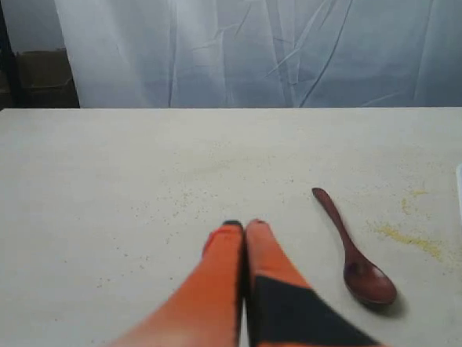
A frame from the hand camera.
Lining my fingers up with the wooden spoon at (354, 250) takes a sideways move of 0.106 m right.
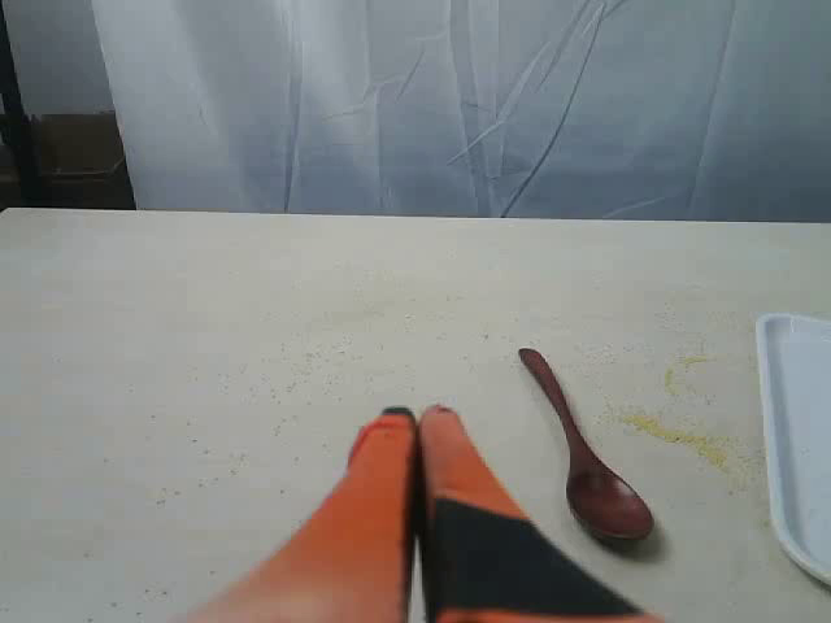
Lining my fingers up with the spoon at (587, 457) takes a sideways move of 0.097 m right.
